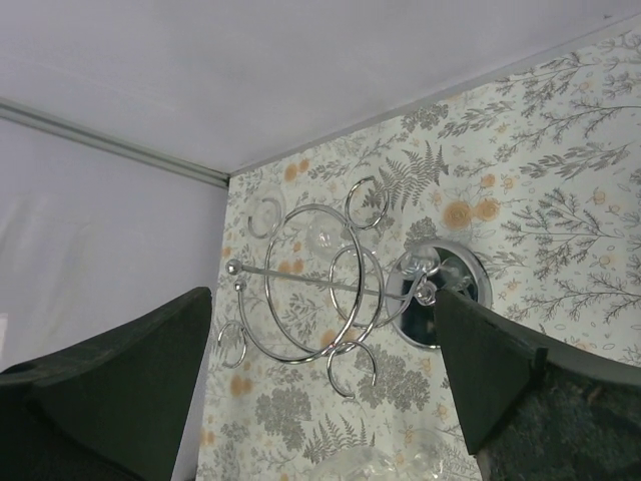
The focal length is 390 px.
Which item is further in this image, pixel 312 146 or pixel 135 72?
pixel 312 146

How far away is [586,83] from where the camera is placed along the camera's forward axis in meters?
0.44

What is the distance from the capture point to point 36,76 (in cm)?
61.5

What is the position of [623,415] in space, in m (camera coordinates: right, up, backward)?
(0.042, -0.024, -0.055)

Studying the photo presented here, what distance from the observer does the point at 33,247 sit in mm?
733

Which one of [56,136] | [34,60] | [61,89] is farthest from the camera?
[56,136]

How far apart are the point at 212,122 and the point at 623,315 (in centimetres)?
68.6

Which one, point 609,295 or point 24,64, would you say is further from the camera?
point 24,64

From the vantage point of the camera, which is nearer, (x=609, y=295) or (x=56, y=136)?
(x=609, y=295)

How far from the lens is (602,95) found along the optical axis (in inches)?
16.89

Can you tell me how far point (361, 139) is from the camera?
68.0 centimetres

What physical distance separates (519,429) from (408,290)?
17.68 inches

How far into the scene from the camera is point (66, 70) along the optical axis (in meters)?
0.59

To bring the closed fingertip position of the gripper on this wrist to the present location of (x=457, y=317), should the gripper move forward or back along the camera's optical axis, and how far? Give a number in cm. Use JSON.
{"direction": "back", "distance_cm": 2.7}

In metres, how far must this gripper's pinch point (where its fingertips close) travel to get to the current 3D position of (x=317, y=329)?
0.54

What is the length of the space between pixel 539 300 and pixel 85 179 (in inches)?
33.30

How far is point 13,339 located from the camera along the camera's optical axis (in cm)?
70.1

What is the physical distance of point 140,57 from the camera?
554mm

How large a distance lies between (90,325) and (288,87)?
2.009 feet

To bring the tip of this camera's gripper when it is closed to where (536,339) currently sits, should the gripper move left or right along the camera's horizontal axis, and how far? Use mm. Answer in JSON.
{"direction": "right", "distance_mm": 51}

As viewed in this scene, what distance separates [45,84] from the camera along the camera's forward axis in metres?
0.64

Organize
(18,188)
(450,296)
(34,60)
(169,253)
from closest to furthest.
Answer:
(450,296), (34,60), (18,188), (169,253)

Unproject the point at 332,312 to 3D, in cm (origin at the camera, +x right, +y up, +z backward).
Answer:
(1.3, -11.2, -65.4)

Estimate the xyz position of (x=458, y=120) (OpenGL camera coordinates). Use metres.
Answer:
(0.189, 0.175, -0.551)

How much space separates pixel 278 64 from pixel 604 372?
572 millimetres

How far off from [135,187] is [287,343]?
0.49 meters

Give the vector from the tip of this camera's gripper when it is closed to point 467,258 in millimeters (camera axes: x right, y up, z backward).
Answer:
(179, 2, -338)
